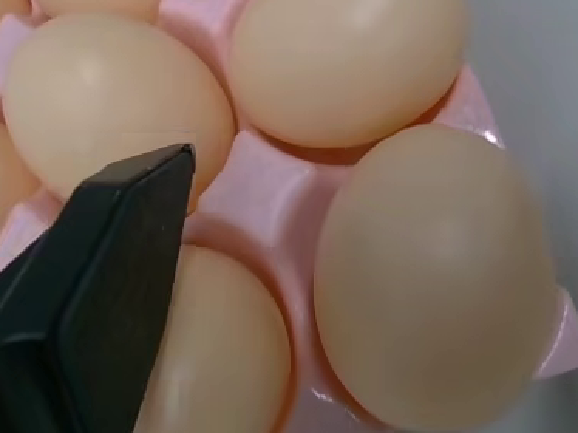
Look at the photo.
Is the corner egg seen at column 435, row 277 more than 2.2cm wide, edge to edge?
yes

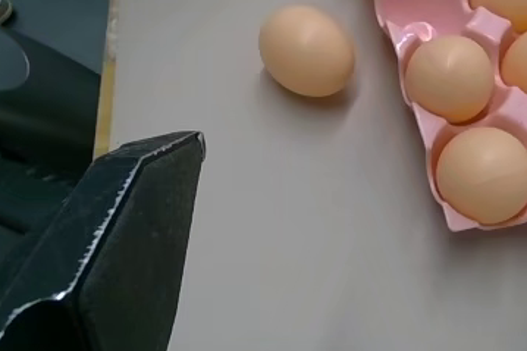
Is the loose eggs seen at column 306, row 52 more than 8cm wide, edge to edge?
no

